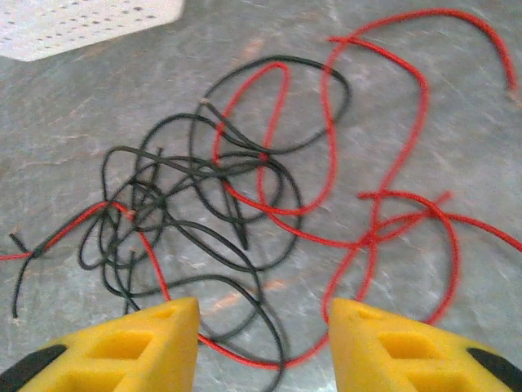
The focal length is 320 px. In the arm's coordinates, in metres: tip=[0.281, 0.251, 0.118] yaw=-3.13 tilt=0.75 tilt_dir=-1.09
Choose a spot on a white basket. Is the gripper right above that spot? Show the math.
White basket: pixel (38, 28)
Spot straight below the gripper: (332, 285)
Error right in the picture ≈ -0.212 m
Error up in the picture ≈ 0.192 m
Picture right, in the arm's axes = (cos(yaw), sin(yaw)) = (cos(-3.13), sin(-3.13)) = (-1.000, -0.012)
Picture up, in the arm's axes = (-sin(yaw), cos(yaw)) = (0.012, -1.000)
Move = error right × picture right + error up × picture up = -0.212 × (-1.000, -0.012) + 0.192 × (0.012, -1.000) = (0.214, -0.189) m
New position = tip + move = (0.281, 0.251) + (0.214, -0.189) = (0.495, 0.062) m
Length of the move = √(0.214² + (-0.189)²) = 0.286 m
Lined up (within 0.02 m)? 0.286 ≥ 0.02, so no
